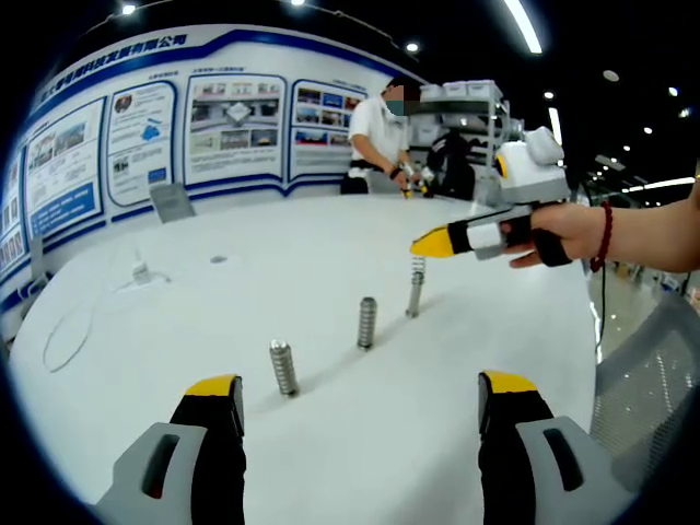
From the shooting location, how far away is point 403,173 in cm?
120.8

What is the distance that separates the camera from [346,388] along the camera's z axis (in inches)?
7.17

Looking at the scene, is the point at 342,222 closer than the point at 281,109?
Yes

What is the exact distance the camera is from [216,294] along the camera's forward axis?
0.299m

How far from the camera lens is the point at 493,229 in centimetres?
17.9

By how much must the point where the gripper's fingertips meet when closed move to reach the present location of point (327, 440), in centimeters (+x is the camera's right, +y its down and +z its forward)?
(-2.5, 6.8, 2.0)

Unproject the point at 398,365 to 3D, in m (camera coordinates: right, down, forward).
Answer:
(0.041, 0.095, 0.209)

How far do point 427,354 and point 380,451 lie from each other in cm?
11.7

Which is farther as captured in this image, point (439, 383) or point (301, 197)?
point (301, 197)

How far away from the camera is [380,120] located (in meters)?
1.289

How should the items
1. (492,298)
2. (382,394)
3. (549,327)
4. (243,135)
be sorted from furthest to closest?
1. (243,135)
2. (492,298)
3. (549,327)
4. (382,394)

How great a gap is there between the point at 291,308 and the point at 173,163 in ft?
6.683

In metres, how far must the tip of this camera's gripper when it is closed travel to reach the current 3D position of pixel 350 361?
0.102

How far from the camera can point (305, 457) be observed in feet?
0.392

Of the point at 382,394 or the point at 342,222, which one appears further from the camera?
the point at 342,222

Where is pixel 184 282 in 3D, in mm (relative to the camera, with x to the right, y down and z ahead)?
(-299, 25, 321)

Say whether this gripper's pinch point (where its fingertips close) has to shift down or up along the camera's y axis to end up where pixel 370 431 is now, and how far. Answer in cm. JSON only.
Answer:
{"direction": "down", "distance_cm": 6.5}

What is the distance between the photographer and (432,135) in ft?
7.428

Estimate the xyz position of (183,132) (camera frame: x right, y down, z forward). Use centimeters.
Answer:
(-145.4, -113.7, 128.4)

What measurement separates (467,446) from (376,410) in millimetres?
82

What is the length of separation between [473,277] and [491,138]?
6.503 ft

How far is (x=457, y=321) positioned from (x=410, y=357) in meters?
0.096

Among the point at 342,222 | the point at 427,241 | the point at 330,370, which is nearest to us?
the point at 330,370

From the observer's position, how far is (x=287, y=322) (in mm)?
262

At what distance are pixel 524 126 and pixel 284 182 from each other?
3.372 m

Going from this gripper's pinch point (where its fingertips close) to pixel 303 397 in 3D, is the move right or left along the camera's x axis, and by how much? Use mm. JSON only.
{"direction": "left", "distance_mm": 48}

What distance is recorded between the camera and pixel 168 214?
3.245ft
